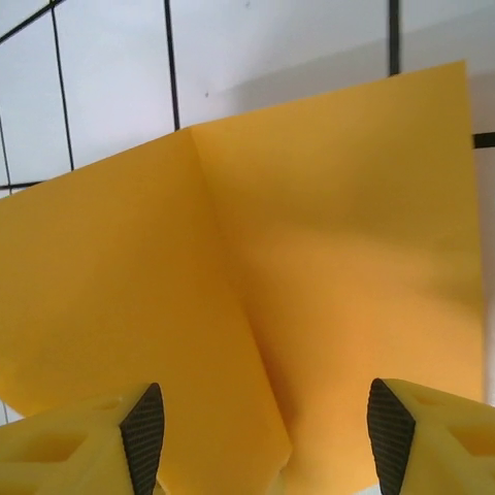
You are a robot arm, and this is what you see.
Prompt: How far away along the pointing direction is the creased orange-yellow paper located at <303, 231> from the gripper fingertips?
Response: 68 mm

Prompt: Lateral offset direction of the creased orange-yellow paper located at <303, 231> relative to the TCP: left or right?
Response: Right

